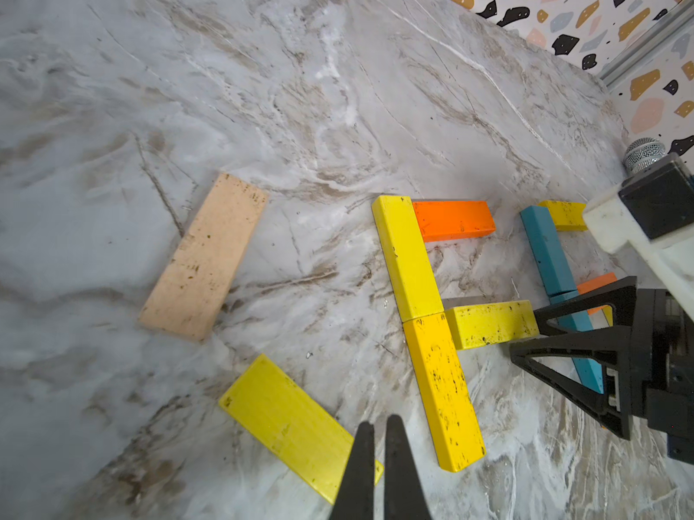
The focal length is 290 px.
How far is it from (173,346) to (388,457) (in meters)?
0.124

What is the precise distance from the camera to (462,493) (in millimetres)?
179

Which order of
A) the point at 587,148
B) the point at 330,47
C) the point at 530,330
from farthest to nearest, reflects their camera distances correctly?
1. the point at 587,148
2. the point at 330,47
3. the point at 530,330

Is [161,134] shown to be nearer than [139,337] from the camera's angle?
No

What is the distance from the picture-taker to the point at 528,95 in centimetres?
42.0

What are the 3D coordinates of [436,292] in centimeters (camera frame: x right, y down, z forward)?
(6.5, 2.3, 20.7)

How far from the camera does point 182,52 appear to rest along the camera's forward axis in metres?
0.211

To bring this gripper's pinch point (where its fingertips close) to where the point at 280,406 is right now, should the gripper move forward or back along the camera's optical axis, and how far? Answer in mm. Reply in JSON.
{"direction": "forward", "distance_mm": 56}

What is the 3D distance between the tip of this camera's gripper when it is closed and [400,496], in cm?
3.1

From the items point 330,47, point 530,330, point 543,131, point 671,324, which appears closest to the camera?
point 671,324

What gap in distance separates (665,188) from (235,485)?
0.819 ft

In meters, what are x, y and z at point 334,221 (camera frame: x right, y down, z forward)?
(-0.008, -0.025, 0.212)

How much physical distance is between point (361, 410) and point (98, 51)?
254 millimetres

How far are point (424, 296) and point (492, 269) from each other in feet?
0.331

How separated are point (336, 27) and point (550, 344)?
0.318 meters

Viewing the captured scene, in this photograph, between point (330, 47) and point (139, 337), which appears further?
point (330, 47)

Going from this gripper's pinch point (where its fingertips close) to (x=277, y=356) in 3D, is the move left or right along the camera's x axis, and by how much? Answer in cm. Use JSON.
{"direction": "left", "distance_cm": 4.6}

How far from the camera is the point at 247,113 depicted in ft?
0.706

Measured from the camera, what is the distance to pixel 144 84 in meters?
0.193

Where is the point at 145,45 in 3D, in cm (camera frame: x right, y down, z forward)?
(-12.7, -12.8, 20.3)

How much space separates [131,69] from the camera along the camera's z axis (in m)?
0.193

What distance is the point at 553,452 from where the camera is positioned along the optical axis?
0.218 metres

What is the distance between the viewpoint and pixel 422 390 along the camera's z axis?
0.188 metres

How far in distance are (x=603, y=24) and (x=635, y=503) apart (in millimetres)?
700

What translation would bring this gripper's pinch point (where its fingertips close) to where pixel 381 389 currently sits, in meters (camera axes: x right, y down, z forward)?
(0.015, 0.024, 0.090)

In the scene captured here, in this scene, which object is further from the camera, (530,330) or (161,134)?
(530,330)

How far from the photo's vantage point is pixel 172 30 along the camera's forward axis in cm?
21.4
